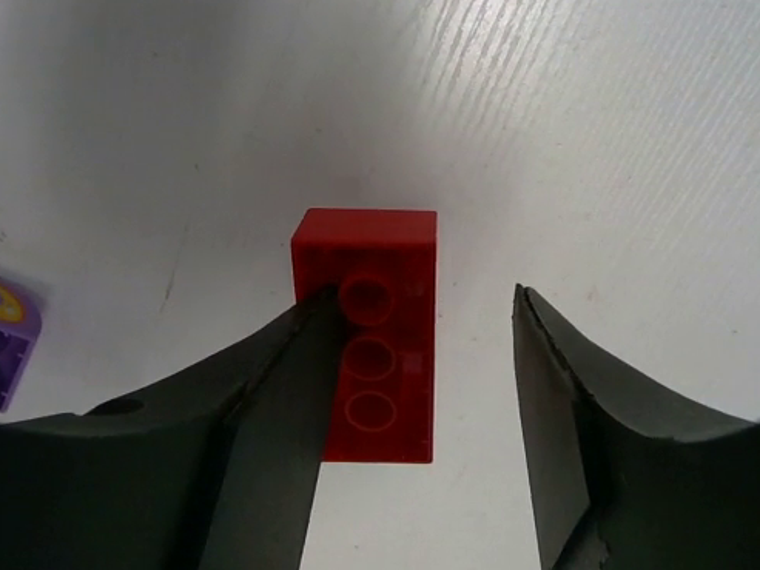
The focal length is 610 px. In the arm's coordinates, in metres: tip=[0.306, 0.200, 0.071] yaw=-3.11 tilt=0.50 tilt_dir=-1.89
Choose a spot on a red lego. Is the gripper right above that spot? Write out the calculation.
Red lego: at (378, 254)
Spot straight below the gripper: (426, 301)
Gap right in the picture ≈ -0.012 m
Gap up in the picture ≈ 0.016 m
Picture right, in the arm's axes = (cos(yaw), sin(yaw)) = (cos(-3.11), sin(-3.11)) = (-1.000, -0.032)
Picture up, in the arm's axes = (-sin(yaw), cos(yaw)) = (0.032, -1.000)
Move = gap right · picture right + gap up · picture up = -0.012 · (-1.000, -0.032) + 0.016 · (0.032, -1.000) = (0.013, -0.016) m
Target = tip + move = (0.306, 0.200) + (0.013, -0.016) = (0.319, 0.184) m
Distance to move = √(0.013² + (-0.016)²) = 0.021 m
Lined up (within 0.02 m)? 0.021 ≥ 0.02, so no
